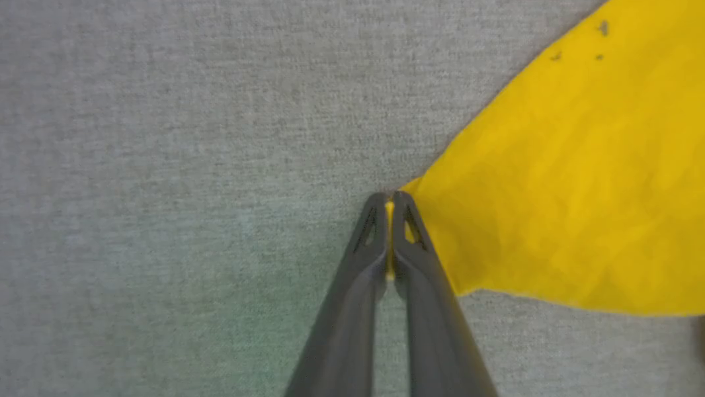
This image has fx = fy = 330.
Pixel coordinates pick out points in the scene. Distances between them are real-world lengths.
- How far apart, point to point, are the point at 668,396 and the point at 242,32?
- 0.198 metres
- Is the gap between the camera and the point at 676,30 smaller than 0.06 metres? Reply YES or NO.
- NO
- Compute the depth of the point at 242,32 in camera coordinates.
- 0.096 metres
